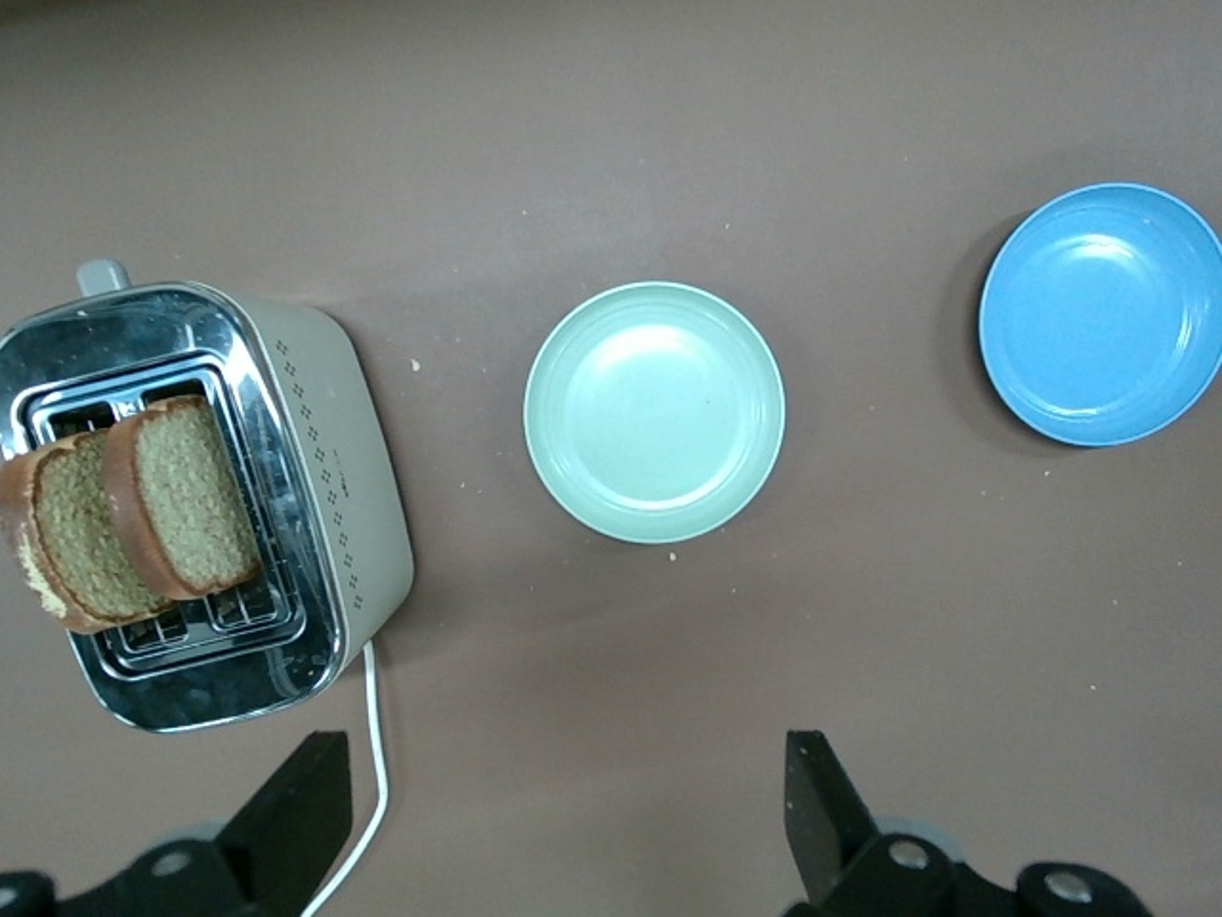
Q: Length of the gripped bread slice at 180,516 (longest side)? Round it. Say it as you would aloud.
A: ten centimetres
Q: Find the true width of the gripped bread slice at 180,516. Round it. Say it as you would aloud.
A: six centimetres
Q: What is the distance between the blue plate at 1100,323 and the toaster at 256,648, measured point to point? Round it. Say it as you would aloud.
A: sixty-four centimetres
